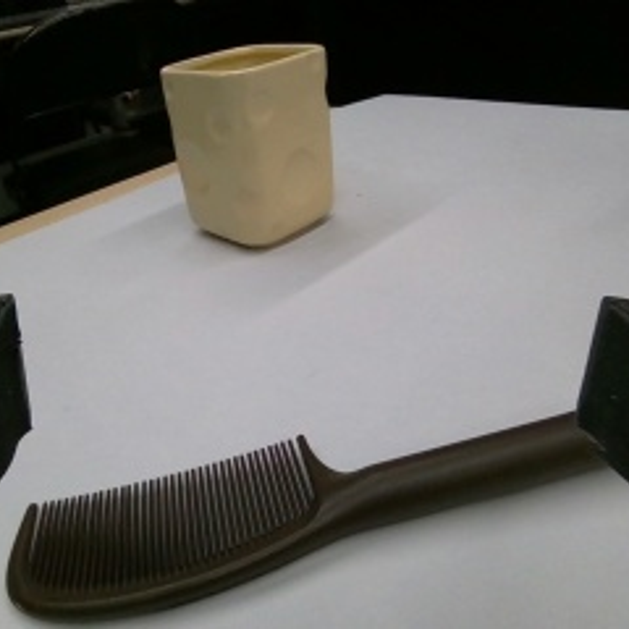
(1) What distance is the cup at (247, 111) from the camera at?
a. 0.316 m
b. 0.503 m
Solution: a
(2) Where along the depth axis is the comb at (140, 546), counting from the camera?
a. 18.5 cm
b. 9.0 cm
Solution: a
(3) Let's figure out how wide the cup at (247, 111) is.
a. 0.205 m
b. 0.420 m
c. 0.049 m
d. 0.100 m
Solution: d
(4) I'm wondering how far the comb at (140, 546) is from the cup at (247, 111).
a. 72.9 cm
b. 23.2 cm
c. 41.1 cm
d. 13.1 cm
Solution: b
